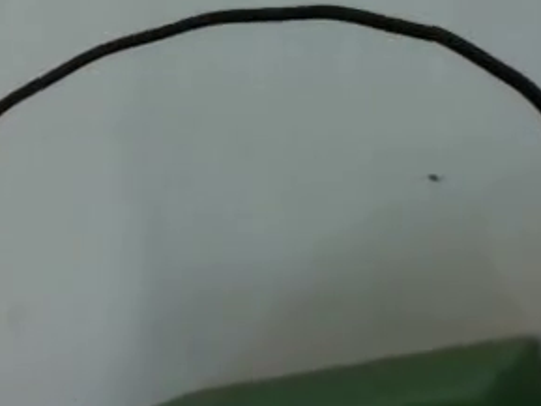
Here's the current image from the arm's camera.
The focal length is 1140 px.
Q: What's the distance from my viewpoint to the spot at (120, 356)?
A: 16.9 cm
Q: Kindly provide the distance between the spot at (498, 73) and the spot at (178, 40).
A: 4.7 cm
Q: What distance separates the spot at (498, 73) from the camera?
A: 15.1 cm
Q: camera to the spot at (178, 40) distance pls
A: 16.7 cm
Q: How far does the spot at (371, 322) lie from the point of view of this shot?
A: 15.6 cm
Q: I'd like the distance from the camera to the spot at (491, 60).
A: 15.1 cm
Q: Range to the spot at (214, 373)?
A: 16.4 cm
